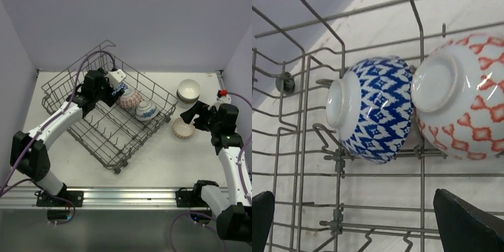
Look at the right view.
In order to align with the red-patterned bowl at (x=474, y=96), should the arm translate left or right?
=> right
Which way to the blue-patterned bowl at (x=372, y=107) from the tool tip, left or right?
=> right
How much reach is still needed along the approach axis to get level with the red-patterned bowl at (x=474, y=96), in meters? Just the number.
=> 0.080
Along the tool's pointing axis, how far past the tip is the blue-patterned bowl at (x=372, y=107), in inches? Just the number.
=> 4.2
